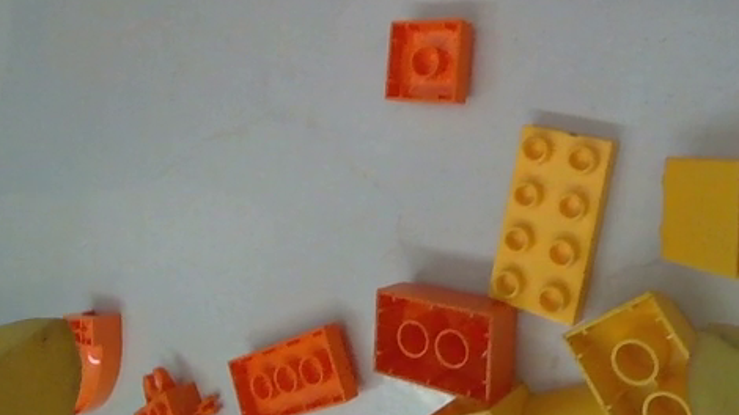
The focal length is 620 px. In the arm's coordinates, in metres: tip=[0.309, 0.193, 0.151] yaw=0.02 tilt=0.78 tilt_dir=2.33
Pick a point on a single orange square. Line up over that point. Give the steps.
Single orange square: at (428, 60)
Where the gripper would land: (608, 259)
Gap right in the picture: about -0.064 m
Gap up in the picture: about 0.073 m
Picture right, in the arm's axes = (cos(yaw), sin(yaw)) = (cos(0.02), sin(0.02)) = (1.000, 0.020)
Picture up, in the arm's axes = (-sin(yaw), cos(yaw)) = (-0.020, 1.000)
Move = gap right * picture right + gap up * picture up = -0.064 * (1.000, 0.020) + 0.073 * (-0.020, 1.000) = (-0.065, 0.072) m
Target = tip + move = (0.309, 0.193) + (-0.065, 0.072) = (0.244, 0.265) m
Length of the move = sqrt((-0.065)^2 + 0.072^2) = 0.097 m
Lined up to begin with (within 0.02 m)? 0.097 >= 0.02, so no
